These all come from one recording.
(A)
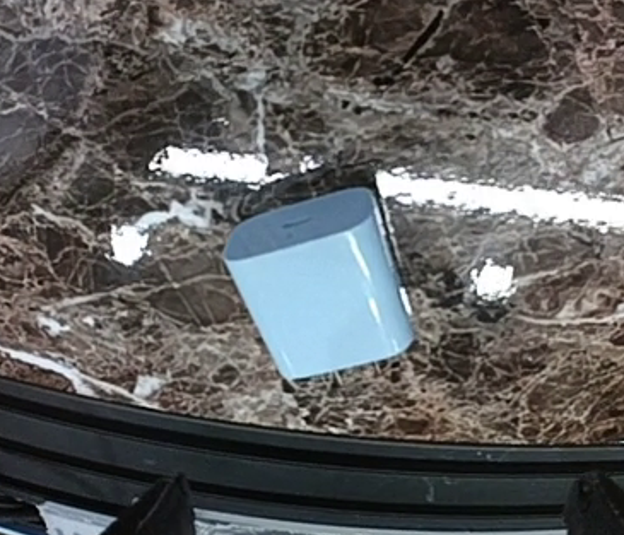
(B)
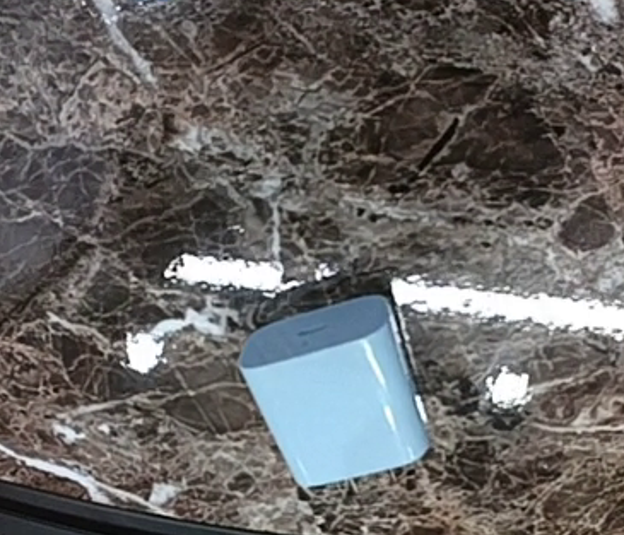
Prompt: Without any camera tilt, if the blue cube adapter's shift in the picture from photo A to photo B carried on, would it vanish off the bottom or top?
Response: bottom

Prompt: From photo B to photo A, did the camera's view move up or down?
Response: down

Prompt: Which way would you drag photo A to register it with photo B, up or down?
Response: down

